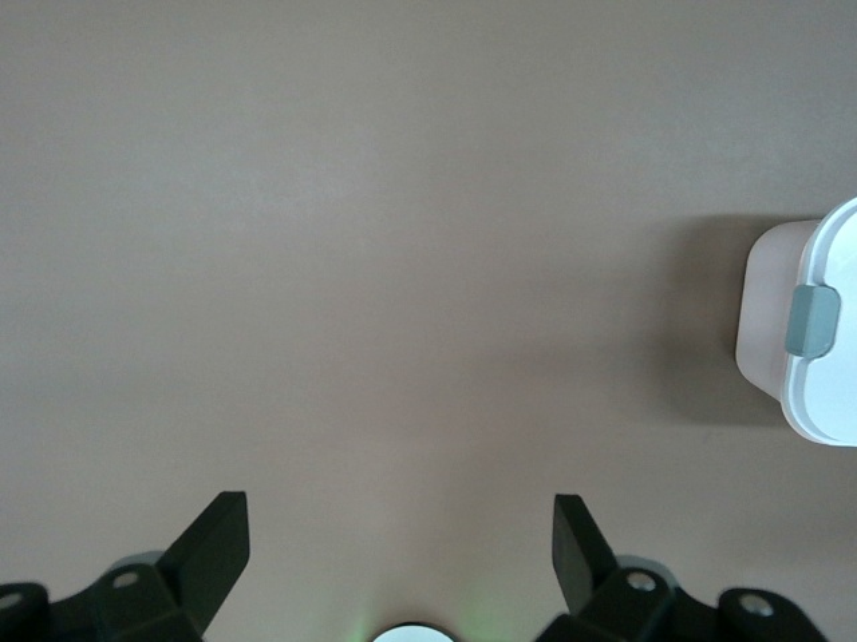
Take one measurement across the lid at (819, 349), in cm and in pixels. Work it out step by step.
Real size: about 20.6 cm
Opposite edges: (819, 224), (819, 442)
Size in pixels = 442 - 224 = 218 px
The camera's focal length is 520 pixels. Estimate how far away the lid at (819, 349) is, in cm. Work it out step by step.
Depth = focal length * real size / size in pixels = 520 * 20.6 / 218 = 49.1 cm
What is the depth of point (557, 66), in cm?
57.1
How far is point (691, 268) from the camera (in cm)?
61.3
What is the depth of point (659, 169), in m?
0.591
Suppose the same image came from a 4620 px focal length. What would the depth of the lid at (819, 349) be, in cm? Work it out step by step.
Depth = focal length * real size / size in pixels = 4620 * 20.6 / 218 = 436.6 cm
